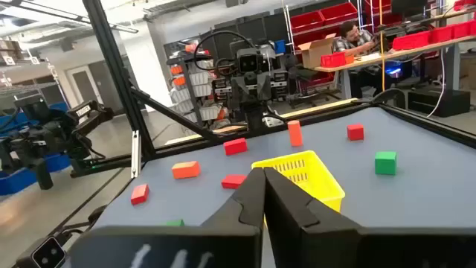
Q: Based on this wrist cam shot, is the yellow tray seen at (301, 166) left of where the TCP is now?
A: No
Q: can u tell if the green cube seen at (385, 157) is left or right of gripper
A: right
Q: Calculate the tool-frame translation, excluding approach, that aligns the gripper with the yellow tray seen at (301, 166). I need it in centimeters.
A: 10 to the right, then 15 down
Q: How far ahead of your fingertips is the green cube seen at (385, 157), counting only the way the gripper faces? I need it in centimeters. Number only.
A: 27
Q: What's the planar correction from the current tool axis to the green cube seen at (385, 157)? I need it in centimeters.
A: 24 to the right, then 12 down
